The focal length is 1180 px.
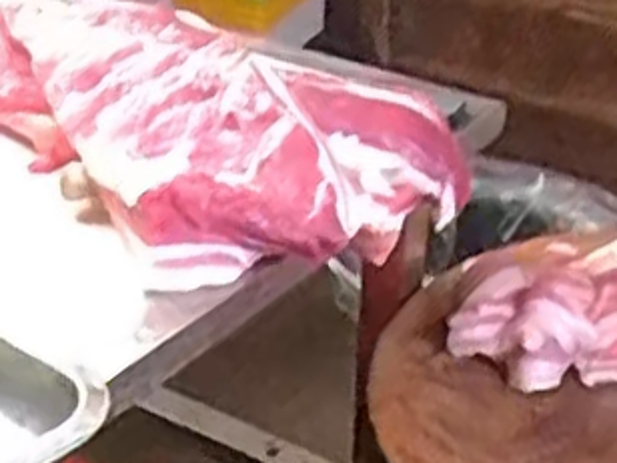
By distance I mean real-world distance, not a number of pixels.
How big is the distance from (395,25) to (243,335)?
0.46 meters

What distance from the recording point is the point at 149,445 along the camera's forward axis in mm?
1133

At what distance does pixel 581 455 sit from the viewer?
741 mm

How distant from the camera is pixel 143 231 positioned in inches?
24.83

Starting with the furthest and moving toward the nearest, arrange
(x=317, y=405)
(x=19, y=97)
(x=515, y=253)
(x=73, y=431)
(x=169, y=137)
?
(x=317, y=405), (x=515, y=253), (x=19, y=97), (x=169, y=137), (x=73, y=431)

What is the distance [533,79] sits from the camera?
1.44 meters

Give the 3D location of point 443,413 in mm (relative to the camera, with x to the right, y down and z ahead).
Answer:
(89, 120, 777)

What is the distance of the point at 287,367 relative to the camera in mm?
1274

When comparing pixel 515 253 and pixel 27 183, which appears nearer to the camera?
pixel 27 183

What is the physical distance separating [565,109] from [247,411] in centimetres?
52.6

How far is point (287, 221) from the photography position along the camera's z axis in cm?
62.9

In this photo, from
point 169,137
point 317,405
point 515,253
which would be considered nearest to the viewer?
point 169,137

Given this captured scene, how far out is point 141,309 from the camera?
61.4 cm

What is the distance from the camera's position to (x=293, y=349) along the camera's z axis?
1.27 meters

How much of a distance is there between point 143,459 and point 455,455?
47.6 centimetres

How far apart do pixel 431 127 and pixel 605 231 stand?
49.3 cm

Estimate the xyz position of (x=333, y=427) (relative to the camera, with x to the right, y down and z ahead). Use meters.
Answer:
(0.027, 0.211, 1.266)

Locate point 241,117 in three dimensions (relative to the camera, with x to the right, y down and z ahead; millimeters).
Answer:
(-39, -66, 686)

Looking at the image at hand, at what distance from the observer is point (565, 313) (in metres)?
0.81

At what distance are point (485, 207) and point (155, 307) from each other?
694 millimetres

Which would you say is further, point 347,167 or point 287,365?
point 287,365

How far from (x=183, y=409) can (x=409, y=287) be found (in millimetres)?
301

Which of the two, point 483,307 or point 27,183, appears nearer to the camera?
point 27,183
